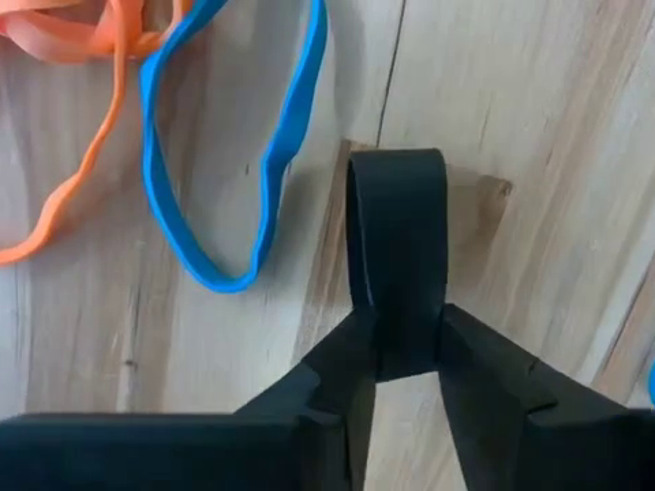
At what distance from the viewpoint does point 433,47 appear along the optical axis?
9.6cm

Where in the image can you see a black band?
(396,247)

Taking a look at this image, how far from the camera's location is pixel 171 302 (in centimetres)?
11.8

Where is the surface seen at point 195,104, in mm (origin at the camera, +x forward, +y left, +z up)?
(102, 29, 31)

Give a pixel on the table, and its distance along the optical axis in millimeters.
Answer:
(560, 206), 107 millimeters

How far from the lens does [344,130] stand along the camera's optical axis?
0.103 meters

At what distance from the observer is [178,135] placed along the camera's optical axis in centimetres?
10.4

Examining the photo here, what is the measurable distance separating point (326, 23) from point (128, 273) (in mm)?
77

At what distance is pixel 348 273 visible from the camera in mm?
114

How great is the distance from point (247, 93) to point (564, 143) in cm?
7.5

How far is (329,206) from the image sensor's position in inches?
4.29

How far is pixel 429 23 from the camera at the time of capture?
0.311 ft

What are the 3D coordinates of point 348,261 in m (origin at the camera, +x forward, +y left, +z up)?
(0.111, -0.006, -0.004)

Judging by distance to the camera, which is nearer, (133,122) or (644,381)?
(133,122)

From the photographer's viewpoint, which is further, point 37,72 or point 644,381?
point 644,381

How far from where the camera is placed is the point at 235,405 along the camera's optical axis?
12.9 cm

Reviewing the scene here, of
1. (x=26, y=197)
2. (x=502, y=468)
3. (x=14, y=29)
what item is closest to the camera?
(x=502, y=468)

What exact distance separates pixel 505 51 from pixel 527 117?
0.016 meters
